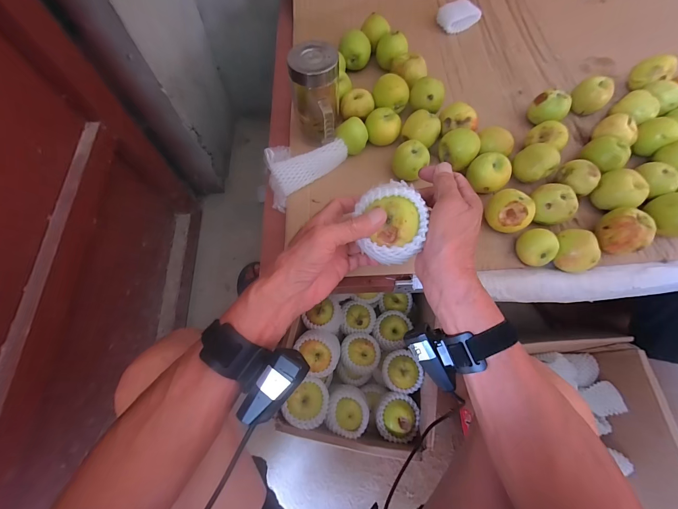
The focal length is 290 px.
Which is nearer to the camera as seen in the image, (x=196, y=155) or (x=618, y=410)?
(x=618, y=410)

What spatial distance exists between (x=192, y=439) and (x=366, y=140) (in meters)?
0.45

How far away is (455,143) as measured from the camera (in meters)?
0.46

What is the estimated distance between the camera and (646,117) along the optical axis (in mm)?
494

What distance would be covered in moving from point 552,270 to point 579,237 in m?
0.06

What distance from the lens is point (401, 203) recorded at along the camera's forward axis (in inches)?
11.55

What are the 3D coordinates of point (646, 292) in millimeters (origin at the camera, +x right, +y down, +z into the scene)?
(438, 54, 419)

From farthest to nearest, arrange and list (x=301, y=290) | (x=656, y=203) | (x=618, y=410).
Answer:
(x=618, y=410)
(x=656, y=203)
(x=301, y=290)

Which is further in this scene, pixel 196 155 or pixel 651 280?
pixel 196 155

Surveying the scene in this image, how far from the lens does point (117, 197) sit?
0.59 metres

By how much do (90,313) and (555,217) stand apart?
30.30 inches

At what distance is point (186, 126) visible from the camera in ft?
2.42

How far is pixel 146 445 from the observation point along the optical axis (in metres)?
0.23

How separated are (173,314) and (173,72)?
22.62 inches

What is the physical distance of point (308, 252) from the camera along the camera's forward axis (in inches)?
10.55

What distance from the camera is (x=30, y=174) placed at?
0.45 m

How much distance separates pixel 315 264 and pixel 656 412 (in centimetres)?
66.9

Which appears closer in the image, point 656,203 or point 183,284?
point 656,203

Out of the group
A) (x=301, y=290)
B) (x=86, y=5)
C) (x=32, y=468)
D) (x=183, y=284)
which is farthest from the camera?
(x=183, y=284)

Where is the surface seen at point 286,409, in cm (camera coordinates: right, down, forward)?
(-8.7, 25.9, 48.9)

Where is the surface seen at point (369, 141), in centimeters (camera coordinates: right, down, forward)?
(5.3, -19.4, 50.4)

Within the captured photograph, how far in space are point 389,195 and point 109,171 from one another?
1.895 feet

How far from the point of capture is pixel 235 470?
332 millimetres
